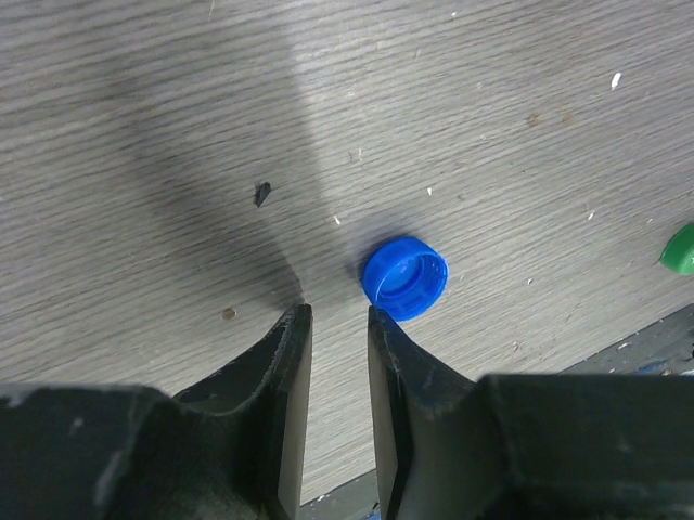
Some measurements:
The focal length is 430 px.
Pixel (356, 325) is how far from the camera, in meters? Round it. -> 0.17 meters, roughly.
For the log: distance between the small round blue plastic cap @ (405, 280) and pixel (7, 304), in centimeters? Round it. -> They're about 12 centimeters apart.
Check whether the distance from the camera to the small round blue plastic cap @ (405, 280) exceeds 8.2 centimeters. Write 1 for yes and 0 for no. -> 1
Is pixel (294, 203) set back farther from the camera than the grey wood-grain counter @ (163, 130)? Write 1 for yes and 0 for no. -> 1
